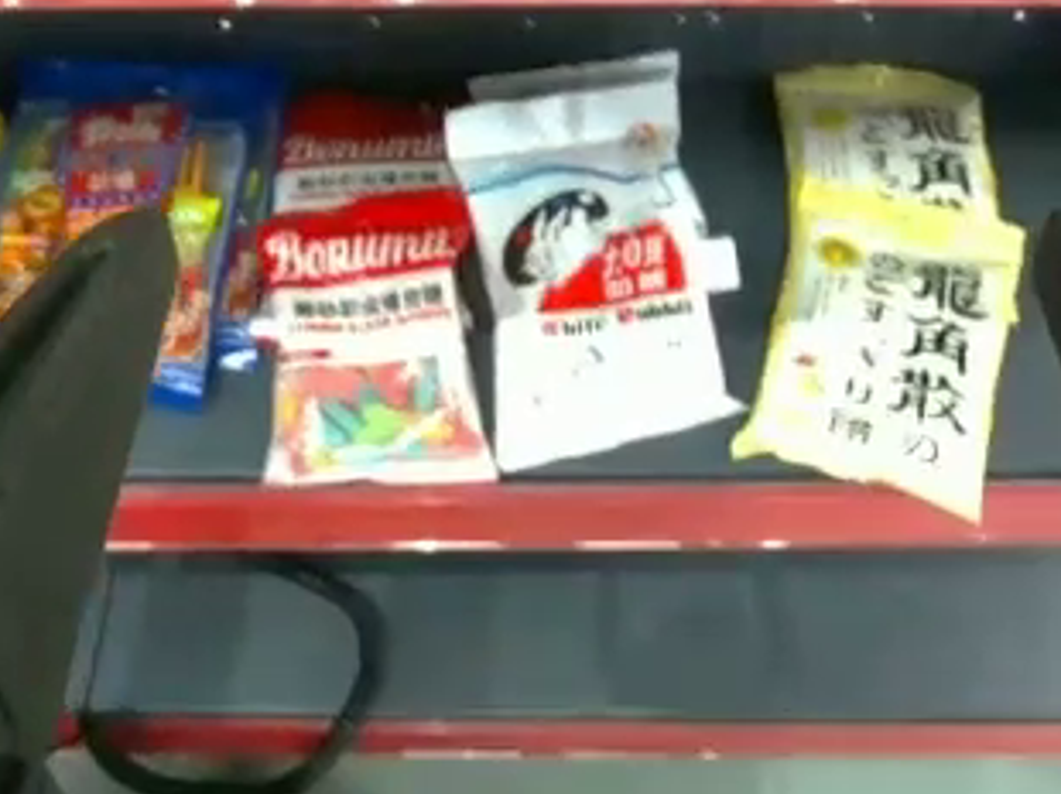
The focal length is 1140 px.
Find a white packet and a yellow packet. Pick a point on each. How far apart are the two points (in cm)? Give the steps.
White packet: at (566, 159), depth ≈ 67.8 cm
Yellow packet: at (901, 268), depth ≈ 67.2 cm
Gap across the image ≈ 20.9 cm
Depth gap = 67.8 − 67.2 = 0.6 cm
Distance = √(gap across the image² + depth gap²) = √(20.9² + 0.6²) = 20.9 cm
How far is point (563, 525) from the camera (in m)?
0.643
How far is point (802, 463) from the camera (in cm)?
61.2
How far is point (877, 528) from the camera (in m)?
0.638
